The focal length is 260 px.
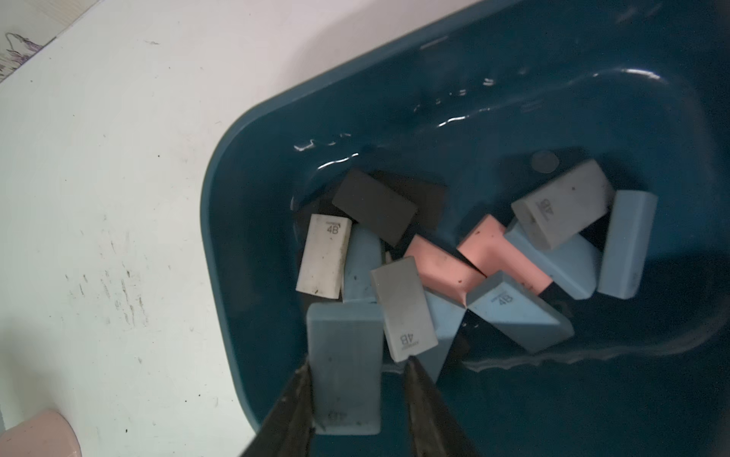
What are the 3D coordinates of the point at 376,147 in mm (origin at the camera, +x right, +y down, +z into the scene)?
(9, -45, 159)

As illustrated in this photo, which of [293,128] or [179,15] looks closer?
[293,128]

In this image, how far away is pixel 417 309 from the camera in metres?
0.131

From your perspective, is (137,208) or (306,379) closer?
(306,379)

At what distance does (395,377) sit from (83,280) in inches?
12.66

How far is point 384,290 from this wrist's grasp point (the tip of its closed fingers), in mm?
44

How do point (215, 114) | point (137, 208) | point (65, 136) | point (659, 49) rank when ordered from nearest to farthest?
1. point (659, 49)
2. point (215, 114)
3. point (137, 208)
4. point (65, 136)

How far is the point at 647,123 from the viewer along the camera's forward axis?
0.401 feet

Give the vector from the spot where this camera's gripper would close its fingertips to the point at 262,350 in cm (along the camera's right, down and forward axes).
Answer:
(-5.4, 1.3, 4.4)

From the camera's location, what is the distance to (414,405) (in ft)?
0.256

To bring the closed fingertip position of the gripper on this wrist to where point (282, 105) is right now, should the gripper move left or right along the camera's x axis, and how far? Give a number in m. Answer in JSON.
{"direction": "left", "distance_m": 0.034}

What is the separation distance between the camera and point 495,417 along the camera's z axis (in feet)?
0.399

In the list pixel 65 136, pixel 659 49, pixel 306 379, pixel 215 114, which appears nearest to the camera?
pixel 306 379

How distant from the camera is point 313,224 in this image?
15.4 centimetres

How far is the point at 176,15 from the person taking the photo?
0.680ft

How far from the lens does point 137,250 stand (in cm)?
23.5

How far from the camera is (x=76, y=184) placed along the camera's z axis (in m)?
0.254

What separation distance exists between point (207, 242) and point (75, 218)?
0.827ft

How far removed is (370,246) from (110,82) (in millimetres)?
281

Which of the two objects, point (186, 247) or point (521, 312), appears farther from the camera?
point (186, 247)

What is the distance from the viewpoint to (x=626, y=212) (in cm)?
11.2

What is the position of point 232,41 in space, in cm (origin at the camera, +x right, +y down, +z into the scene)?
(-9.7, -13.0, 19.3)

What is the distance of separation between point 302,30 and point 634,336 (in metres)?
0.257

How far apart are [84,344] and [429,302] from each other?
0.356 meters

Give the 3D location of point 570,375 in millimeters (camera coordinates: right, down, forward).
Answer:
(107, 72, 130)

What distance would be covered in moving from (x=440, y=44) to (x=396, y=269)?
0.306 feet

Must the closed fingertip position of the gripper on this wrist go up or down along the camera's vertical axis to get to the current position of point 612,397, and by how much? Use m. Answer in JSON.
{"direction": "down", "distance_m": 0.023}
